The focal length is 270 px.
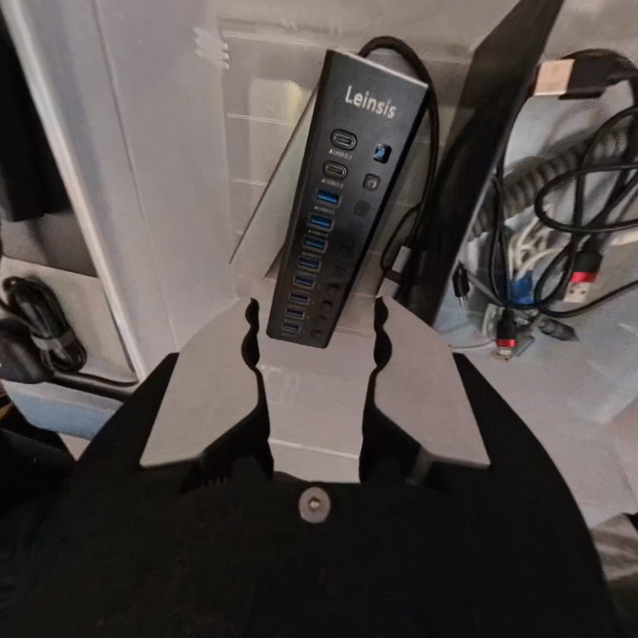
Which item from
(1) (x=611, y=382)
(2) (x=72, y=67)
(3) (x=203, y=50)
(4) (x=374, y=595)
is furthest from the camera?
(1) (x=611, y=382)

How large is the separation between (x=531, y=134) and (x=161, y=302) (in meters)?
0.220

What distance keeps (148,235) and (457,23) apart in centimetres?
18.0

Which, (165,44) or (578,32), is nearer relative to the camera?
(578,32)

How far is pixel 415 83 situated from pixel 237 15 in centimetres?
10.2

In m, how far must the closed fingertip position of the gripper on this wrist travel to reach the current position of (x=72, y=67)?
0.118

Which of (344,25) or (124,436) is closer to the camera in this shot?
(124,436)

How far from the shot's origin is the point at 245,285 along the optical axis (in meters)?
0.221

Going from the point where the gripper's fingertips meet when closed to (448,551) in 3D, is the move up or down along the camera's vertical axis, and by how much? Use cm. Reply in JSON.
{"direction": "down", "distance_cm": 4.8}

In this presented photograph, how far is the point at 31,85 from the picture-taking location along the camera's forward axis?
3.08 inches

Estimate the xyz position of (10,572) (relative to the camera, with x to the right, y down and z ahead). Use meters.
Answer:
(-0.521, 0.429, 0.452)

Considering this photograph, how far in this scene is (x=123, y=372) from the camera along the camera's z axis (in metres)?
0.303

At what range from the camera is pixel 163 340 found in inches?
5.82

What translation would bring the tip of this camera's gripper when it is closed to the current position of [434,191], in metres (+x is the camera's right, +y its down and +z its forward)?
(0.071, -0.067, 0.018)

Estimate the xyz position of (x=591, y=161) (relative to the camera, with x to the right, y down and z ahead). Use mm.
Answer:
(137, -79, 135)

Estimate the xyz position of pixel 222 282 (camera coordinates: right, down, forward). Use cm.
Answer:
(-8.0, -3.1, 22.2)

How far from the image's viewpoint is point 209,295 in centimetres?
23.1

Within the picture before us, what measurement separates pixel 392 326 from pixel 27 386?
43.8 cm

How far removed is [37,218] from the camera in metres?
0.215

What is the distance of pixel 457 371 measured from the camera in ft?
0.273

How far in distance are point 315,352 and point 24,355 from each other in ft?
0.972

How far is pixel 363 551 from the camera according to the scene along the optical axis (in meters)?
0.043

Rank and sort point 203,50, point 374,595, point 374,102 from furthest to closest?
1. point 203,50
2. point 374,102
3. point 374,595

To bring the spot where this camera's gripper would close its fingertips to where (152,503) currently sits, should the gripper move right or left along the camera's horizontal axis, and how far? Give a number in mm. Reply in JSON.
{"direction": "left", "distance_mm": 31}

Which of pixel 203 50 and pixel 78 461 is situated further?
pixel 203 50

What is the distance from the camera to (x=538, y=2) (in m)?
0.083

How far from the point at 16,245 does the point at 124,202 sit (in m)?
0.218
